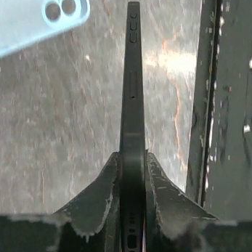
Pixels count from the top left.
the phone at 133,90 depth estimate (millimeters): 113
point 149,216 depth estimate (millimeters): 76
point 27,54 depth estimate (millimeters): 350
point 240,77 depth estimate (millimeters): 358
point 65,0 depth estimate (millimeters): 274
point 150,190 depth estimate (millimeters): 96
